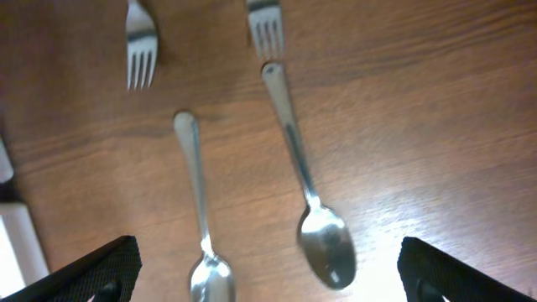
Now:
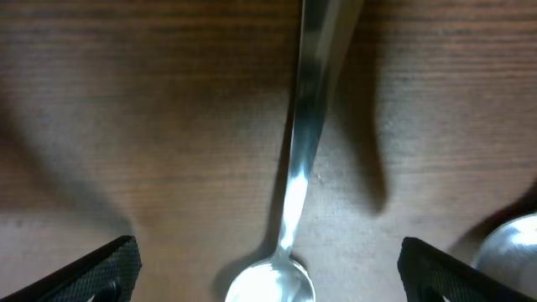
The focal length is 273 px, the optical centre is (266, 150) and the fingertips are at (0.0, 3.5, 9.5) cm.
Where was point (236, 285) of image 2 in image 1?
[192, 284]
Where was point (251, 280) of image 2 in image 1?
[198, 279]
